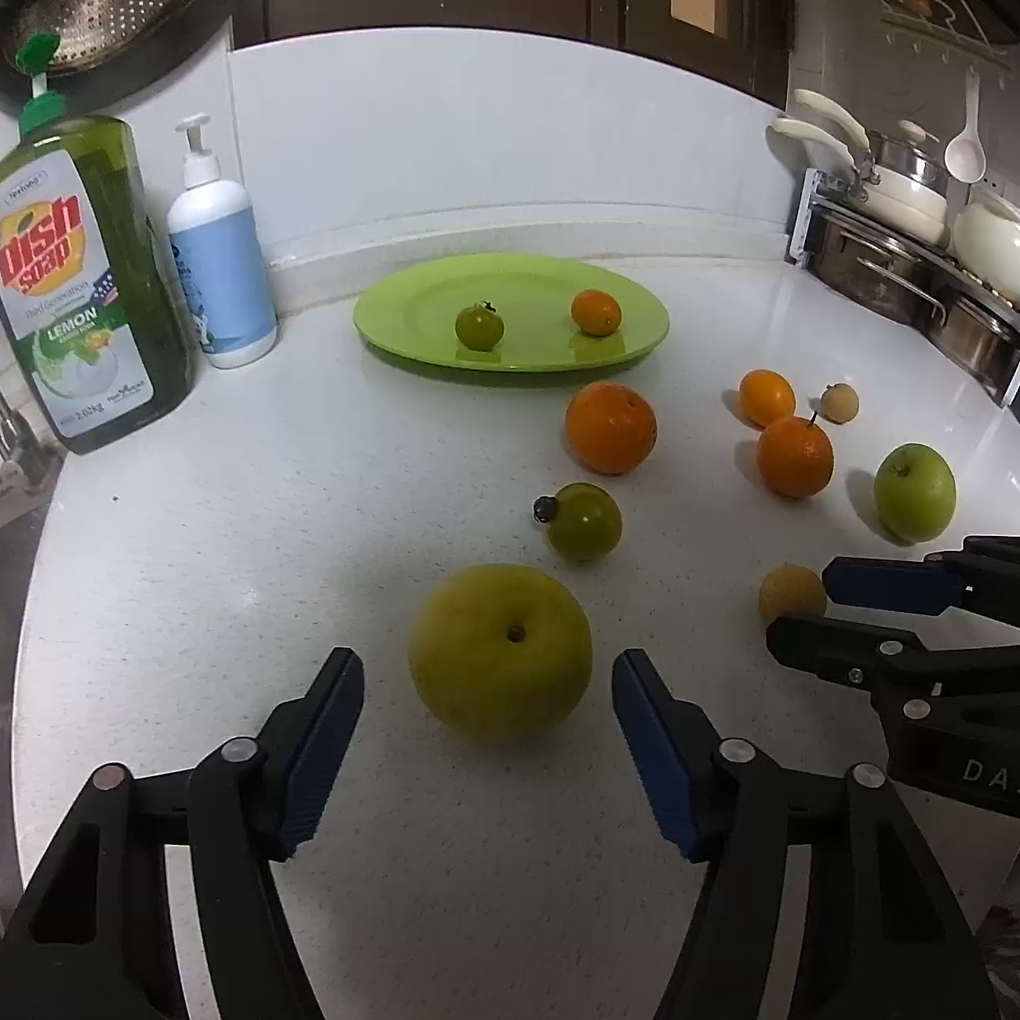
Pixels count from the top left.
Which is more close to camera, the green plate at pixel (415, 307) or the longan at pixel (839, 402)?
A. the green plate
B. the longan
B
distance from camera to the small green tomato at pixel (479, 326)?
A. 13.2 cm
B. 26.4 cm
B
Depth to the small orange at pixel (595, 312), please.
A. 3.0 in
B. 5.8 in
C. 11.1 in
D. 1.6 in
C
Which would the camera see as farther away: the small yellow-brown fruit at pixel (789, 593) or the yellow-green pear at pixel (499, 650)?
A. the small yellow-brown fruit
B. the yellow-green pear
A
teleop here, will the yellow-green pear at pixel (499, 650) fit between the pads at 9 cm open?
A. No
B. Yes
B
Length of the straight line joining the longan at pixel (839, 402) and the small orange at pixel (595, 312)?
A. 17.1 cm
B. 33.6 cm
A
